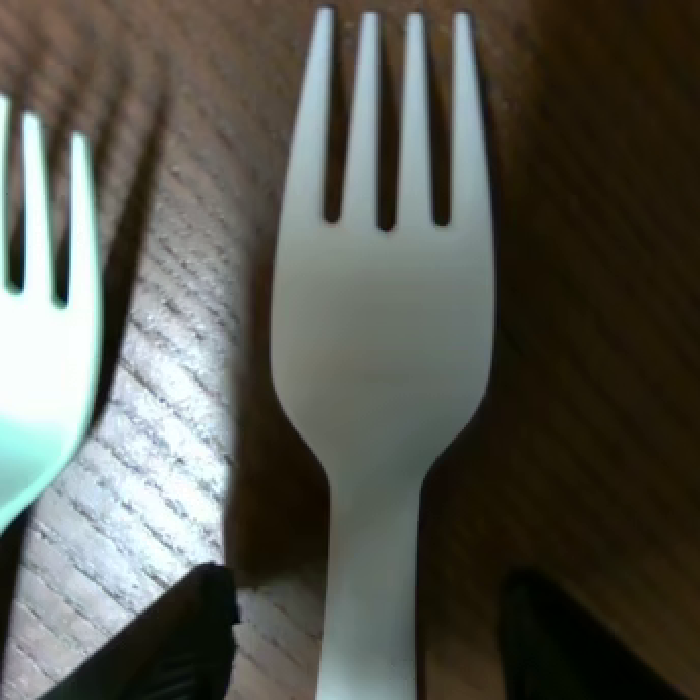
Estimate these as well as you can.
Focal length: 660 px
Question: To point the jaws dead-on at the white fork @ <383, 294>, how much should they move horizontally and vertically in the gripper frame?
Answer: right 0.4 cm / up 4.5 cm

